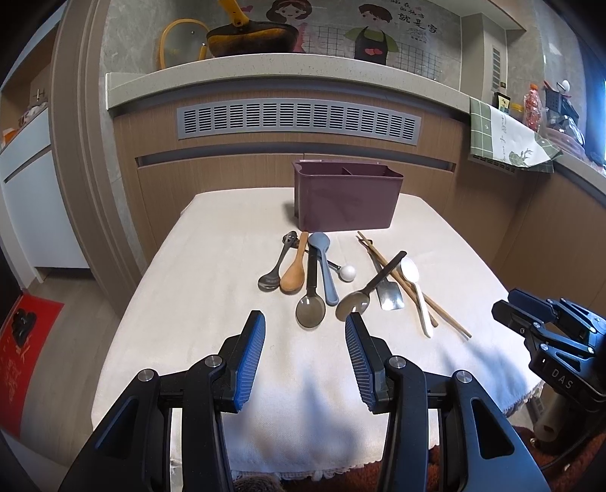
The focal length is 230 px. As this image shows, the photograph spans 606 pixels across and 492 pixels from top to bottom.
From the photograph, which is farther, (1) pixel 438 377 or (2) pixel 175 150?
(2) pixel 175 150

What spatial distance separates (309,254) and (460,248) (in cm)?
30.5

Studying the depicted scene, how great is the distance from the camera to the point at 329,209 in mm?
372

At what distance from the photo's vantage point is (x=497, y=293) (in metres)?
0.284

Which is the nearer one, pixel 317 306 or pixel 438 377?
pixel 438 377

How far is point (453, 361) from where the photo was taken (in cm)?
20.0

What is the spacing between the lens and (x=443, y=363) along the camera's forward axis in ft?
0.654

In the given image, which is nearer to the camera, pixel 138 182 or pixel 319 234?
pixel 319 234

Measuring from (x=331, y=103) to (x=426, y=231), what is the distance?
0.345m

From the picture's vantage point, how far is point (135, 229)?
0.560 m

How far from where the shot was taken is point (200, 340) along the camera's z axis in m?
0.216

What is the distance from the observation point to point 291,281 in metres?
0.287

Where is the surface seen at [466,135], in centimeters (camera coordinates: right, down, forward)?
(45.9, -34.2, 47.6)

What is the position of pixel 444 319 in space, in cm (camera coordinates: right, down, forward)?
(17.8, 8.1, 24.9)

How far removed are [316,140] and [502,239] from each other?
0.853 meters

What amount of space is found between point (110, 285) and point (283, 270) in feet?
1.963

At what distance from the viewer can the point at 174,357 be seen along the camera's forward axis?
19.5cm

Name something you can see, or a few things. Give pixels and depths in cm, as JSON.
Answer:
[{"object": "blue-grey spoon", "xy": [326, 277], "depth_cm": 29.9}]
